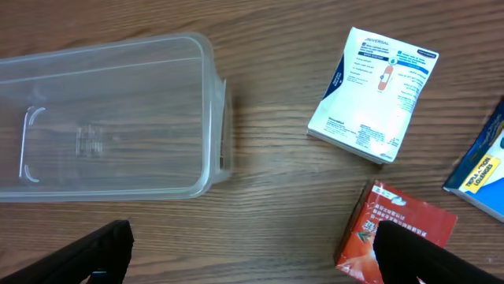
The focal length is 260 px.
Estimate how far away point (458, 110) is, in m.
0.249
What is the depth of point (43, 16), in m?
0.374
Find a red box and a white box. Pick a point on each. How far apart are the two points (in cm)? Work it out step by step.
Red box: at (424, 215), depth ~ 21.4 cm
White box: at (372, 95), depth ~ 23.1 cm
Offset in the image plane ~ 11.1 cm
Depth offset = 23.1 - 21.4 = 1.7 cm
Total distance = sqrt(offset in the image plane**2 + depth offset**2) = sqrt(11.1**2 + 1.7**2) = 11.2 cm
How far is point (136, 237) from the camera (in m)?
0.298
